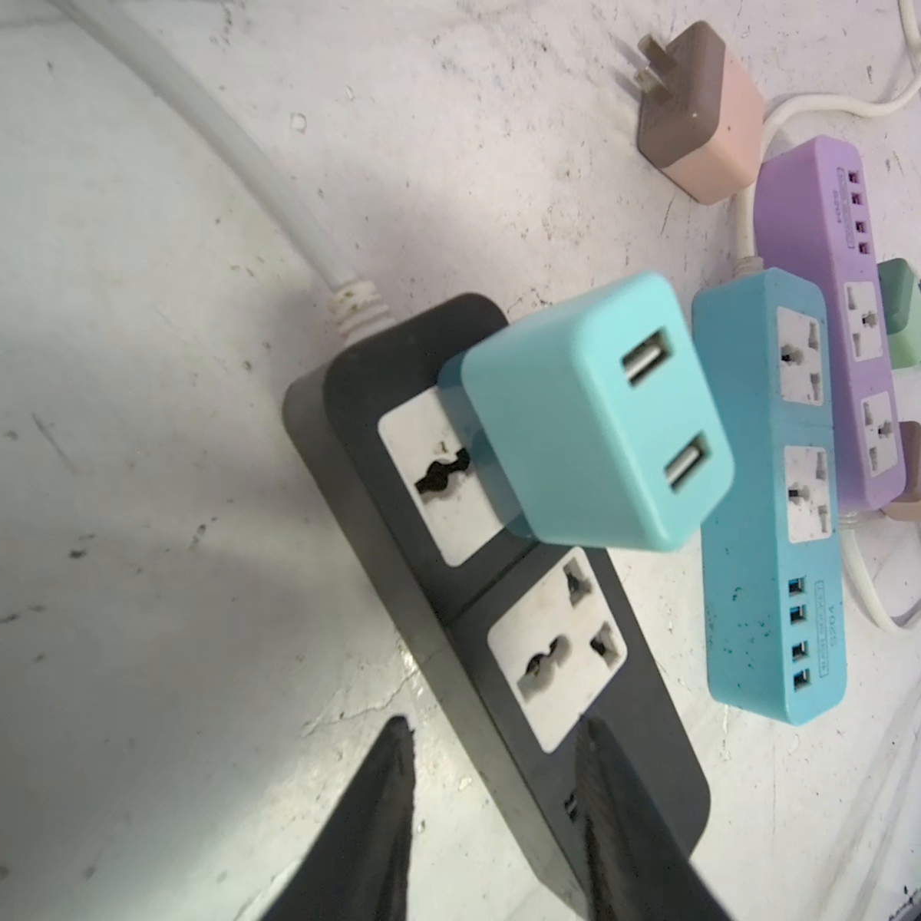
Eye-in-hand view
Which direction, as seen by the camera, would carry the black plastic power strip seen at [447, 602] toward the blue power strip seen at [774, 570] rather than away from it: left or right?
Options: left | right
right
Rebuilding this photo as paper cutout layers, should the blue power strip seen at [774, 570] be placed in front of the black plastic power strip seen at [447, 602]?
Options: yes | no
no
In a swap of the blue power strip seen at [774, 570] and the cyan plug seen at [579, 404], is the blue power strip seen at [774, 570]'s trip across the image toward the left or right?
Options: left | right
left
